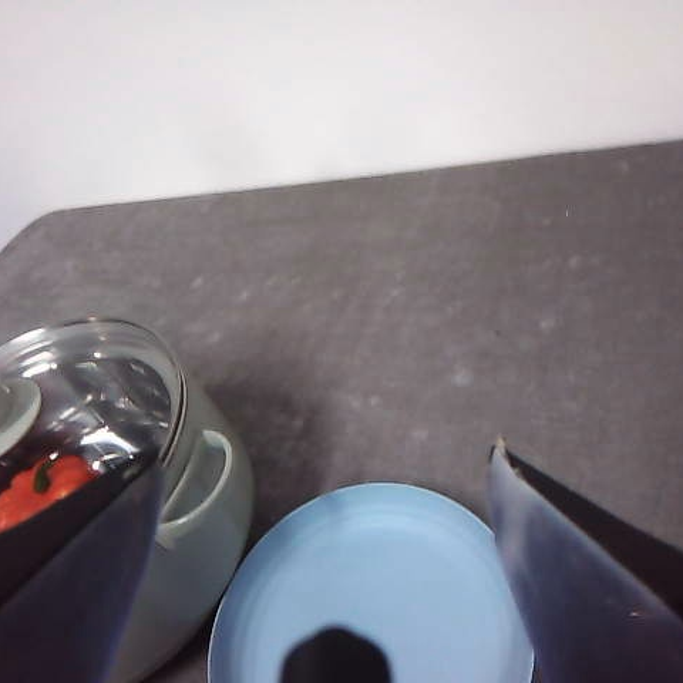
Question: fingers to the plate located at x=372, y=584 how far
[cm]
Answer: 32.7 cm.

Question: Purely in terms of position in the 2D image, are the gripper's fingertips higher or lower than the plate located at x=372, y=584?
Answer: Higher.

